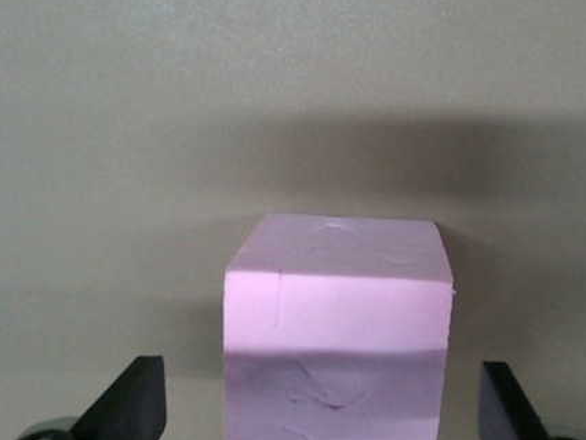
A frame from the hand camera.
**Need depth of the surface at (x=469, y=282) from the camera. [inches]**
The depth is 8.0 in.

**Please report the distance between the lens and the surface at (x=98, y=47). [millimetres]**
Roughly 201 mm.

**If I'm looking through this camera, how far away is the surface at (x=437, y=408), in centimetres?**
The camera is 15.4 cm from the surface at (x=437, y=408).

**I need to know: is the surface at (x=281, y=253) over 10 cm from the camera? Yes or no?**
yes

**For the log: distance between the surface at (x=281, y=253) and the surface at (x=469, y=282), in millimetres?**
Best guess: 83 mm.

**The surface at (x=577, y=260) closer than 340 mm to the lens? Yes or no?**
yes

